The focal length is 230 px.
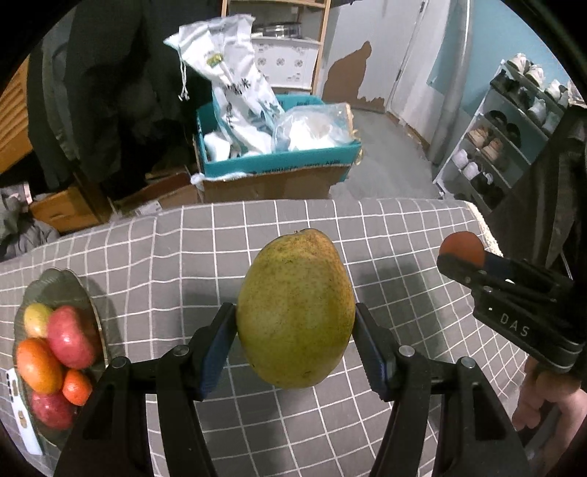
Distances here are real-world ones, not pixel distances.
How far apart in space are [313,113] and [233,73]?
0.203 metres

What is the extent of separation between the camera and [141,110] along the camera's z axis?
0.367 meters

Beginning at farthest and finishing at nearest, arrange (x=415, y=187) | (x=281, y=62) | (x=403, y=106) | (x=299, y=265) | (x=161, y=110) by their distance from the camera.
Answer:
(x=403, y=106) → (x=415, y=187) → (x=281, y=62) → (x=161, y=110) → (x=299, y=265)

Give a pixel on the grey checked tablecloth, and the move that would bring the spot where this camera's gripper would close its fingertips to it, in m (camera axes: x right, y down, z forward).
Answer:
[183,257], offset (-0.122, -0.024, 0.105)

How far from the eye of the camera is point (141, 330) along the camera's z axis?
0.607 ft

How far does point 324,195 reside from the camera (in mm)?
577

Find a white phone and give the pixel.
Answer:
(22, 415)

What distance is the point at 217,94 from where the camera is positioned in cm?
34.7

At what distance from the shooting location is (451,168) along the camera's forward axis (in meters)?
0.937

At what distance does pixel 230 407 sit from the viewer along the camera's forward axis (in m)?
0.170

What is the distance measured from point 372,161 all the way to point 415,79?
0.926 metres

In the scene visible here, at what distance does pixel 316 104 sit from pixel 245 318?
65.3cm

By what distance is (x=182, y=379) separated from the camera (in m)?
0.059

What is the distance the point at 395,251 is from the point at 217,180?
333 mm

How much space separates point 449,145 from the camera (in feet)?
3.507

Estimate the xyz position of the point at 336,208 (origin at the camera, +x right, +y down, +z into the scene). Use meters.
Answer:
(0.061, -0.054, 0.303)

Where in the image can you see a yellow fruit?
[36,318]

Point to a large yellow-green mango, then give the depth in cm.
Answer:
(296, 308), 8.6 cm

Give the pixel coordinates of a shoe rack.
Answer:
[503, 139]

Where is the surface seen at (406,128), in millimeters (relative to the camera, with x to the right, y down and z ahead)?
(884, -923, 1402)

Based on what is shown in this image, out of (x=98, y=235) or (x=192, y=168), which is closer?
(x=98, y=235)

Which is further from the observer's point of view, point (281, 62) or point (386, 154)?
point (386, 154)

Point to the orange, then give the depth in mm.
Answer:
(463,248), 140 mm
